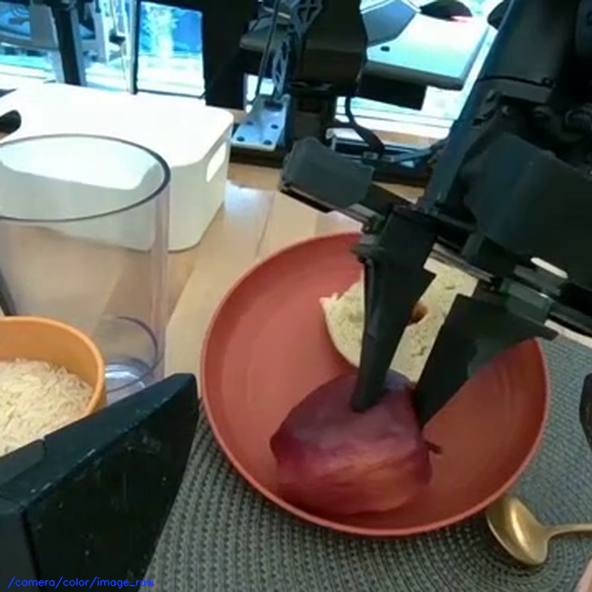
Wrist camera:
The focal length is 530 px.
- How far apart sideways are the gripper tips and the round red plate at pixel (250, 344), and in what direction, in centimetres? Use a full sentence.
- The side offset from the fingertips to the round red plate at pixel (250, 344) works out to 7 cm left.
